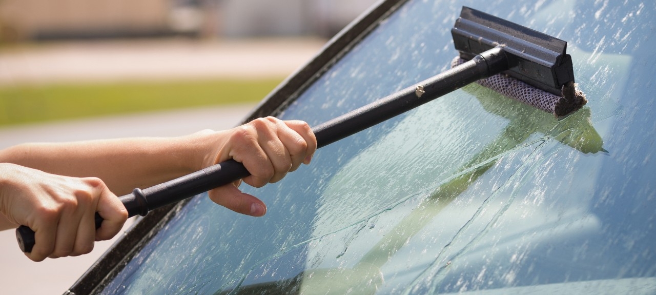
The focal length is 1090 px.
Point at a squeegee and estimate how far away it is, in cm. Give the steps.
Pixel: (480, 62)
Edges: (20, 240), (562, 46)
Size in the image = √((562 − 20)² + (240 − 46)²) = 576 px
True size ≈ 55.1 cm
Depth = focal length × true size ÷ size in the image = 1090 × 55.1 ÷ 576 = 104.3 cm
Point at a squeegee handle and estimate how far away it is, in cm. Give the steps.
Pixel: (323, 138)
Edges: (23, 248), (508, 63)
Size in the image = √((508 − 23)² + (248 − 63)²) = 519 px
True size ≈ 48.9 cm
Depth = focal length × true size ÷ size in the image = 1090 × 48.9 ÷ 519 = 102.7 cm
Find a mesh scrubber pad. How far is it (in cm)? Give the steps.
Pixel: (534, 93)
Edges: (451, 65), (581, 106)
Size in the image = √((581 − 451)² + (106 − 65)²) = 136 px
True size ≈ 12.9 cm
Depth = focal length × true size ÷ size in the image = 1090 × 12.9 ÷ 136 = 103.4 cm
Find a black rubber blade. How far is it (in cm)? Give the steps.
Pixel: (518, 46)
Edges: (456, 21), (573, 76)
Size in the image = √((573 − 456)² + (76 − 21)²) = 129 px
True size ≈ 12.8 cm
Depth = focal length × true size ÷ size in the image = 1090 × 12.8 ÷ 129 = 108.2 cm
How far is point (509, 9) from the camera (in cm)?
118.8
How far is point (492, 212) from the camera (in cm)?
94.9
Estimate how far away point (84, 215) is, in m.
0.937
